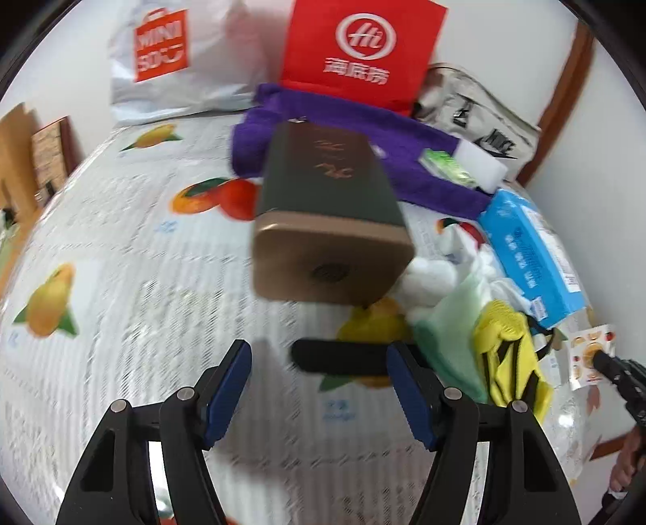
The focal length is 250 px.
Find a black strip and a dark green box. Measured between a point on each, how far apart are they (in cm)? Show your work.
Black strip: pixel (334, 357), depth ≈ 13.5 cm
Dark green box: pixel (331, 210), depth ≈ 10.9 cm
Difference across the image ≈ 7.4 cm
Depth difference = 13.5 − 10.9 = 2.6 cm
Distance = √(difference across the image² + depth difference²) = √(7.4² + 2.6²) = 7.8 cm
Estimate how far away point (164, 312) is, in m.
0.125
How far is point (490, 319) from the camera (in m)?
0.125
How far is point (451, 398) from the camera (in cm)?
6.9
